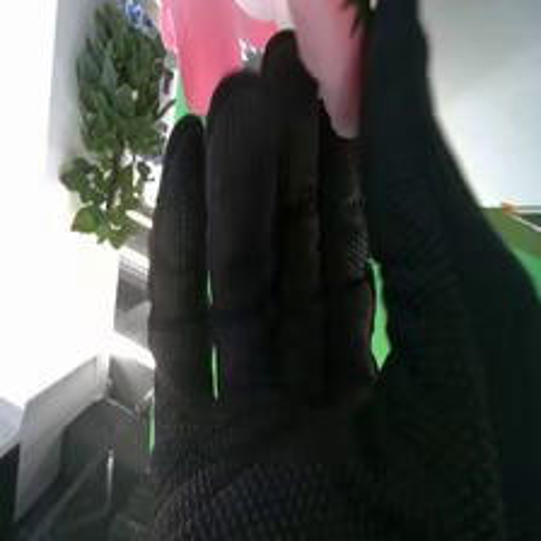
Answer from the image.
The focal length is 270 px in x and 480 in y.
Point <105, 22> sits 8 ft from the camera.
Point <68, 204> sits 8 ft from the camera.
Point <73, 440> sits 10 ft from the camera.
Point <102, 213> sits 9 ft from the camera.
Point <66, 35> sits 8 ft from the camera.
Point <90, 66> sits 8 ft from the camera.
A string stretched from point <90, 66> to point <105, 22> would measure 1 ft.
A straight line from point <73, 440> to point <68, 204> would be 5 ft long.
